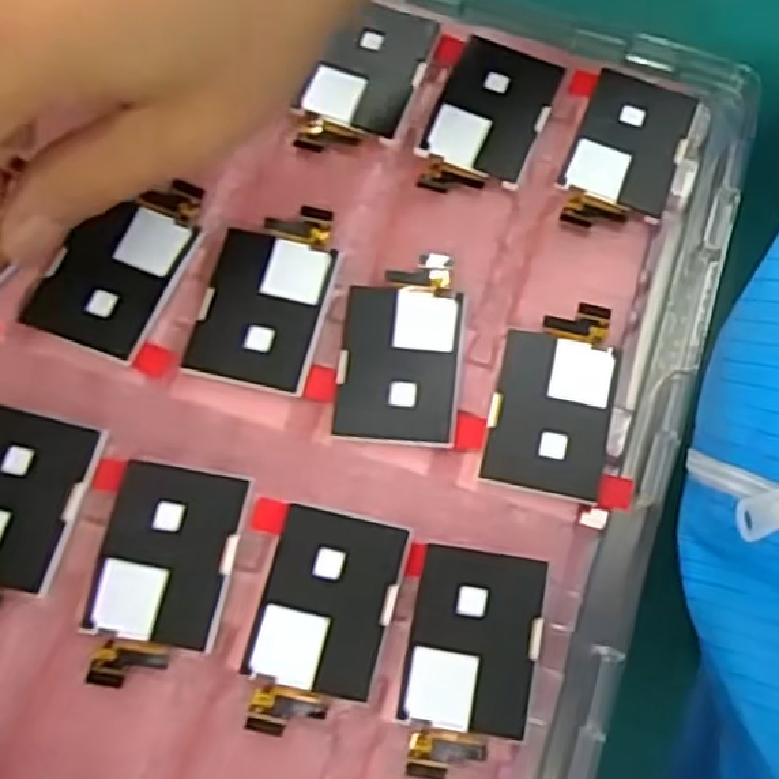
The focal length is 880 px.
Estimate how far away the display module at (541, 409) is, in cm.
25.9
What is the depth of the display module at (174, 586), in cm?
23.6
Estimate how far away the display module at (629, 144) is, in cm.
28.4
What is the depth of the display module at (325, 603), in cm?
23.5
